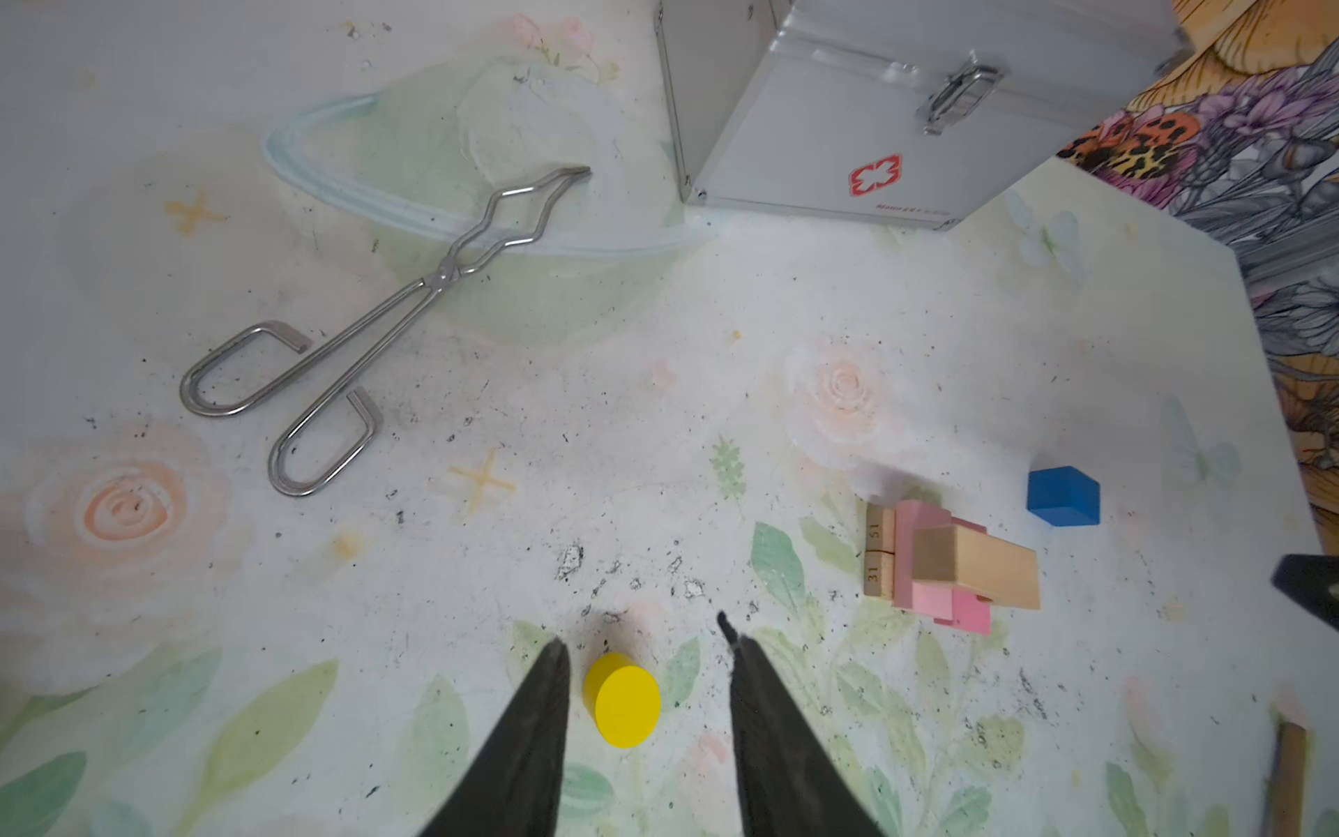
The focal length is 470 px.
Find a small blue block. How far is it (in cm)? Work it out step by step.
Location: (1062, 496)
Edges: (1063, 466), (1063, 526)
Size in pixels = 526 - 466 = 60 px
Real size: about 4.2 cm
Depth = focal length * real size / size in pixels = 470 * 4.2 / 60 = 32.9 cm
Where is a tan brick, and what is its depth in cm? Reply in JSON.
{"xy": [975, 566], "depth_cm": 24.8}
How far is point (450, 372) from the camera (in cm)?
24.9
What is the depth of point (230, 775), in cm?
18.3
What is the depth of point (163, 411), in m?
0.206
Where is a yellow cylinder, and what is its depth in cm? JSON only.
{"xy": [623, 699], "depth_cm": 20.7}
